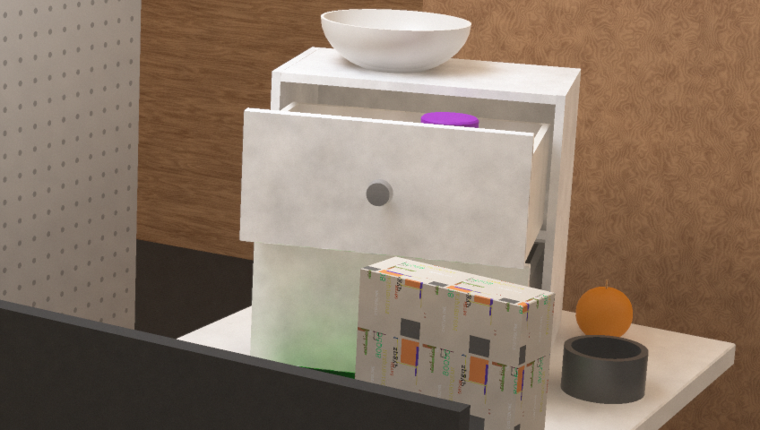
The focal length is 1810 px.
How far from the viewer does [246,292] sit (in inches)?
180.42

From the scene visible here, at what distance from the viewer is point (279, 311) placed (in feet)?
6.402

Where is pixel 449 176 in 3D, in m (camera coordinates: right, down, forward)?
(0.070, -0.038, 1.819)

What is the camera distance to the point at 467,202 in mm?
1821

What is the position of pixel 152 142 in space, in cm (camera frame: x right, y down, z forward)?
(-62.1, -19.7, 494.8)

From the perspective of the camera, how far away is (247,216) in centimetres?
186.9

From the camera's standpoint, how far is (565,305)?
2511 mm

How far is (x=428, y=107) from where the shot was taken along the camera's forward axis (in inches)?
85.95

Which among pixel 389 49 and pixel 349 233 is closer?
pixel 349 233

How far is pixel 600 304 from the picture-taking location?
2.117 metres

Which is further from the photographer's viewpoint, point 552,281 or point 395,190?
point 552,281

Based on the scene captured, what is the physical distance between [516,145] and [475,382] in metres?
0.290

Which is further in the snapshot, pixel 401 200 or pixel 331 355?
pixel 331 355

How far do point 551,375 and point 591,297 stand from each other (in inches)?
6.01

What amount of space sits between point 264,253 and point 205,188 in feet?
9.799

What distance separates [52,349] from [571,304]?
1.061 meters

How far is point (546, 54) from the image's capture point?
245.4cm

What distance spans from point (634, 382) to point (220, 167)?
3.034m

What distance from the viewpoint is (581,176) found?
96.99 inches

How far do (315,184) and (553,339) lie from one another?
1.368 ft

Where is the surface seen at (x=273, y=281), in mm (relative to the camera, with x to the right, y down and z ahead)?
(-114, 72, 1945)
